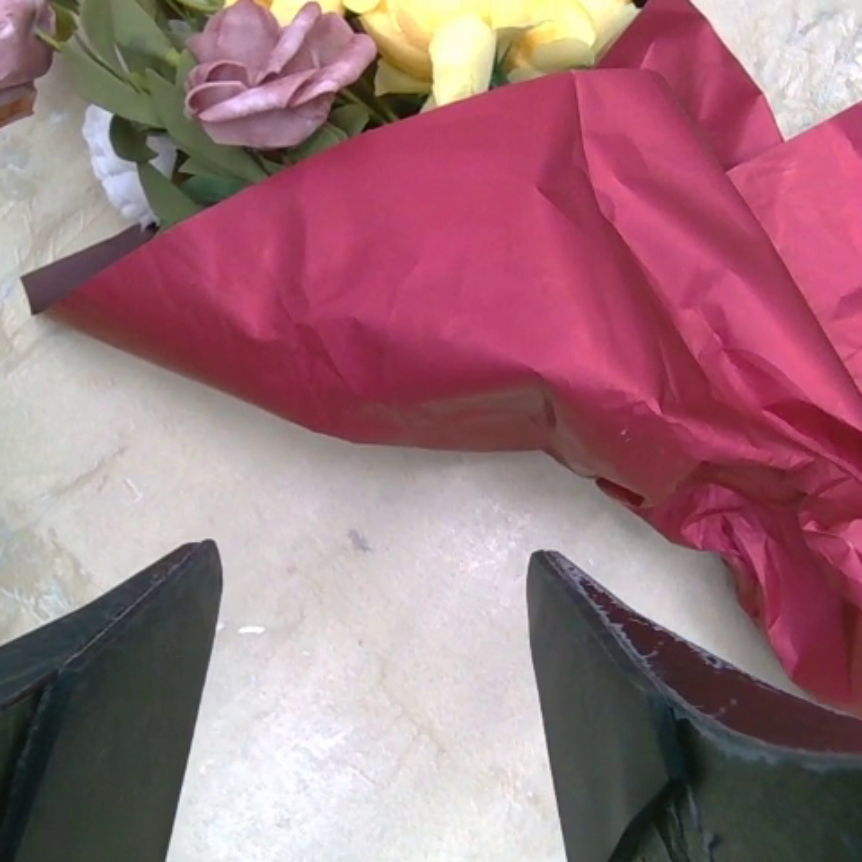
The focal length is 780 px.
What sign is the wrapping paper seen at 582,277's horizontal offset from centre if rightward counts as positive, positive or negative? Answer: Positive
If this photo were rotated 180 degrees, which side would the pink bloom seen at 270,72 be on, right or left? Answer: Right
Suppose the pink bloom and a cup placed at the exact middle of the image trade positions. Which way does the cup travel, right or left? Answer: Left
